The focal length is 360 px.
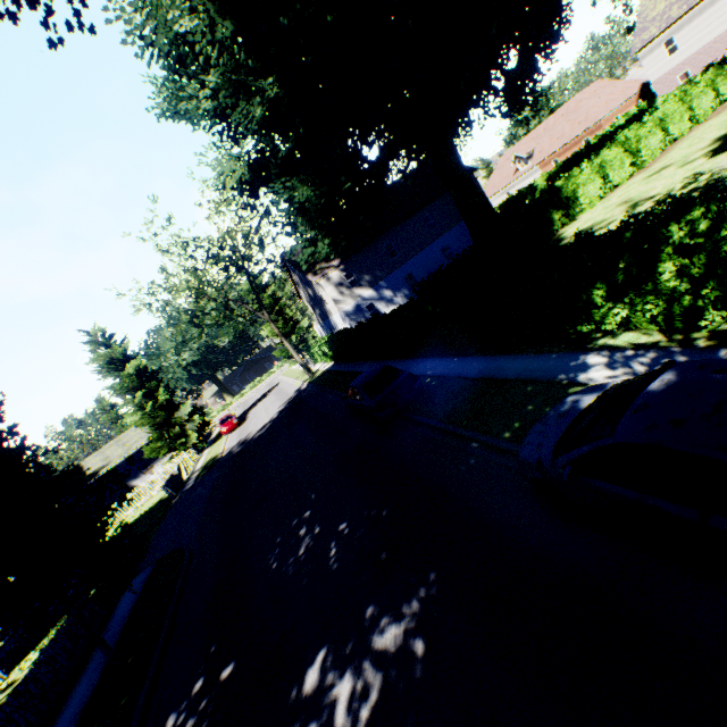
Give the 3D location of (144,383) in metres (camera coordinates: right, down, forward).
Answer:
(-22.11, 2.01, 36.75)

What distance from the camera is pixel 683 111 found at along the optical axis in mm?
22969

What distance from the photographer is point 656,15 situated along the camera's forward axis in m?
36.5

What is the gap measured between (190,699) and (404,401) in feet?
27.6

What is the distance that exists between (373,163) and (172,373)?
60002 millimetres

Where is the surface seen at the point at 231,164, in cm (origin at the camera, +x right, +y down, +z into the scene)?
(-941, -1418, 2586)

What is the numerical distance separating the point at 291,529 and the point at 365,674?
220 inches

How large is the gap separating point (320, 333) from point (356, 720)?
42773 mm

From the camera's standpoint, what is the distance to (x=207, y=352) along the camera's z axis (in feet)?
235

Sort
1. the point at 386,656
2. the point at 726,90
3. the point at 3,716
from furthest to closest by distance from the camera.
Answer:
1. the point at 726,90
2. the point at 3,716
3. the point at 386,656

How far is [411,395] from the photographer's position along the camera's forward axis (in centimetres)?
1178

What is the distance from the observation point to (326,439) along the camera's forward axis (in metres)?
15.4

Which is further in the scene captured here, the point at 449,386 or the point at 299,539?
the point at 449,386

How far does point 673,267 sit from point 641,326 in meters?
1.73

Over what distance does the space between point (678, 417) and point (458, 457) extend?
510 cm

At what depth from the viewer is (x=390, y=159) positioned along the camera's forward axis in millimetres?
24672

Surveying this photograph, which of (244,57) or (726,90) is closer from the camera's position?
(244,57)

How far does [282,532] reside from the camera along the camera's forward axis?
413 inches

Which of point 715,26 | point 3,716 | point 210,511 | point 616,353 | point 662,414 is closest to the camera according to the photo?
point 662,414

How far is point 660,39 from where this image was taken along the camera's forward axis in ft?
118

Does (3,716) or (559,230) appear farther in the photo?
(559,230)

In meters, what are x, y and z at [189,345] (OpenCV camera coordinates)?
(-33.22, -3.35, 69.25)

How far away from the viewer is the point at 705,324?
261 inches
